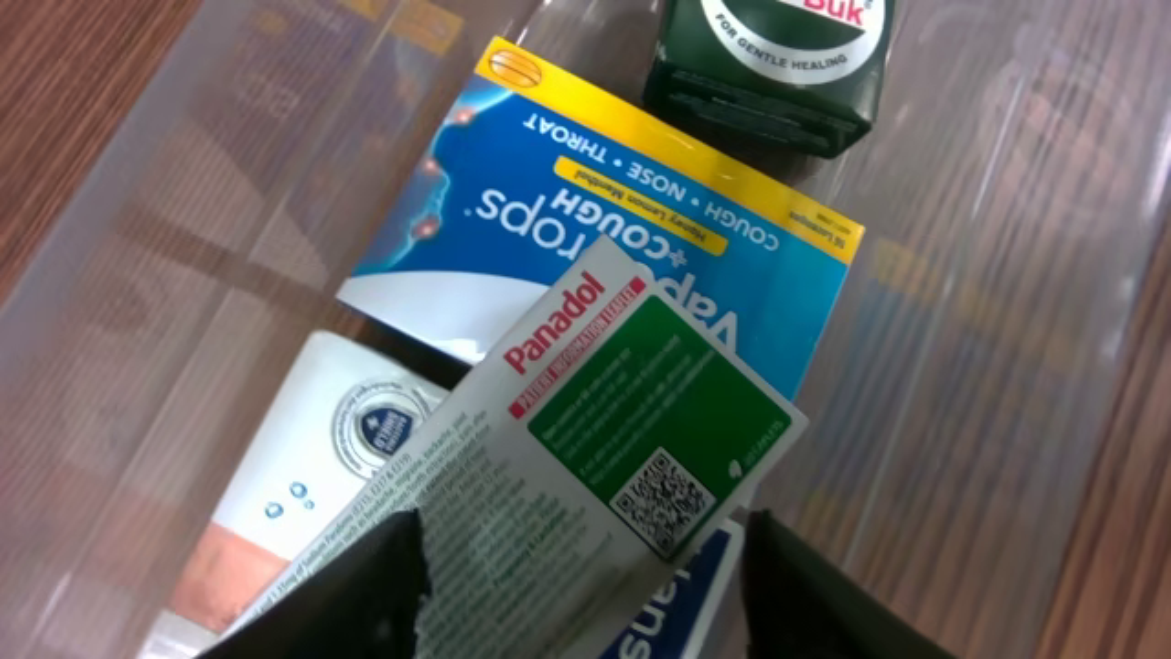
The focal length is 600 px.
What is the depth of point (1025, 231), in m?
0.197
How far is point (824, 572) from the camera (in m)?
0.072
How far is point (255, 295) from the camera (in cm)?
16.9
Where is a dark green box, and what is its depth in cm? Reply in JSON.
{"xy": [771, 64], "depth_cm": 16.0}
